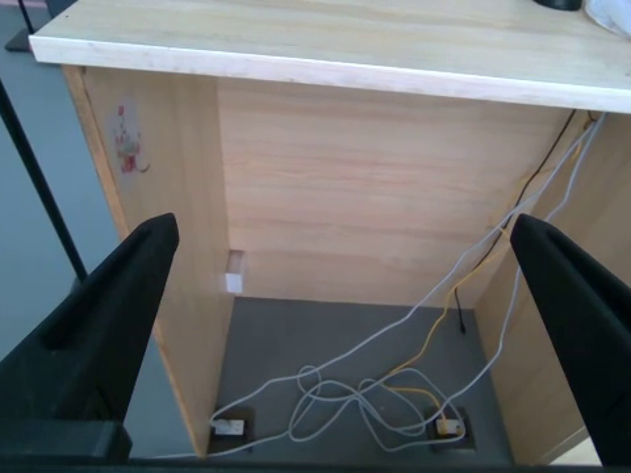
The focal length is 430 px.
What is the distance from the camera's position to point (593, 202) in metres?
0.89

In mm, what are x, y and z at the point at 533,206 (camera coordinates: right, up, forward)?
(529, 71, 1072)

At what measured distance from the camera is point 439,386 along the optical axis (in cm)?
120.9

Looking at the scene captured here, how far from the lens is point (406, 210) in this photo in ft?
3.62

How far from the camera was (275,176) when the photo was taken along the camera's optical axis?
1028 millimetres

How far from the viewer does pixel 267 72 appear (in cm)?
34.1

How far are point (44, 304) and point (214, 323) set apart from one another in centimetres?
60.4

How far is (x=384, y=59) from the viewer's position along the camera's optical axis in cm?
34.2

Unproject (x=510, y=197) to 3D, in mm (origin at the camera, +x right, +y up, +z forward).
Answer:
(473, 93, 1068)

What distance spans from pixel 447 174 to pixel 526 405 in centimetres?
59.3

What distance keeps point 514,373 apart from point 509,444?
18.5 centimetres

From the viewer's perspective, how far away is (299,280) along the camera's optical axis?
4.221 ft

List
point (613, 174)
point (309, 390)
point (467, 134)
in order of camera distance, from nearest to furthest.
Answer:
point (613, 174)
point (467, 134)
point (309, 390)

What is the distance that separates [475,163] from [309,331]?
2.124 ft

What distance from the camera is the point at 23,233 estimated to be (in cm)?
145.3

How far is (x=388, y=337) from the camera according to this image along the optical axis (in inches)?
50.96

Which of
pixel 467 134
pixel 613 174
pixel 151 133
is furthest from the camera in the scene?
pixel 467 134

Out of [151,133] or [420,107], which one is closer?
[151,133]

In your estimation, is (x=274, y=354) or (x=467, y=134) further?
(x=274, y=354)

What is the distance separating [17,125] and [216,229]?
0.40 m

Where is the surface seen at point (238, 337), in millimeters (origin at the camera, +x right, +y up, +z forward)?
(-215, -287, 1265)

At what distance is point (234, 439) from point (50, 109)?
1586 mm

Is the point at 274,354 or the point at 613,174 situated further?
the point at 274,354
